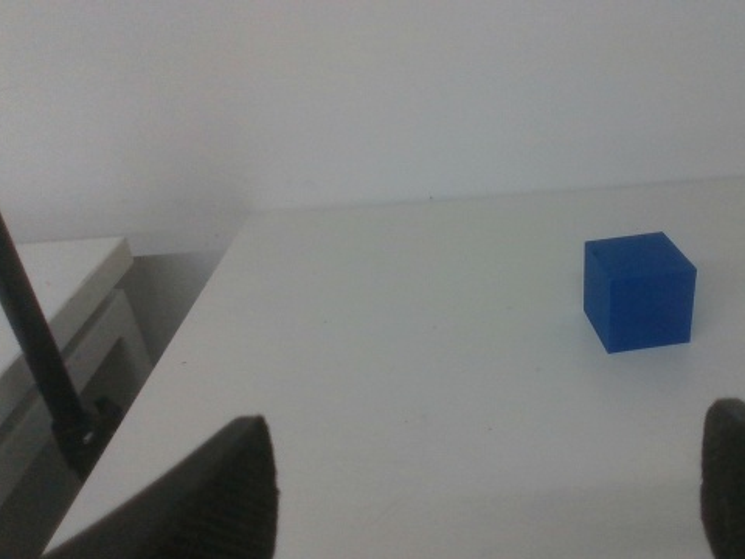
### lateral delta fingertips to the blue cube at (638, 288)
0.090 meters right.

### Forward distance along the gripper's pointing direction, fingertips to the blue cube at (638, 288)?
0.266 meters.

